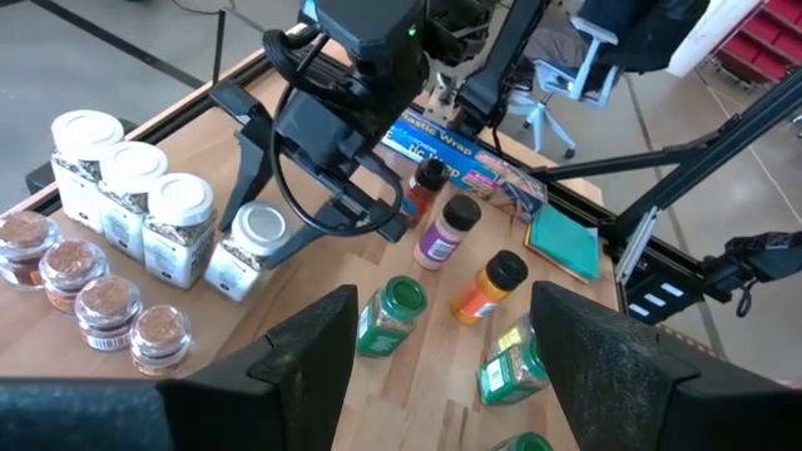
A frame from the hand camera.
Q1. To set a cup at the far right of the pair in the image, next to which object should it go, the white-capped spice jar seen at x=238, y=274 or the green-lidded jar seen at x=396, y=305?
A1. the green-lidded jar

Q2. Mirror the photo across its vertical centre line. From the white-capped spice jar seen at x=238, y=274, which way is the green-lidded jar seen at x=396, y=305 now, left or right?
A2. left

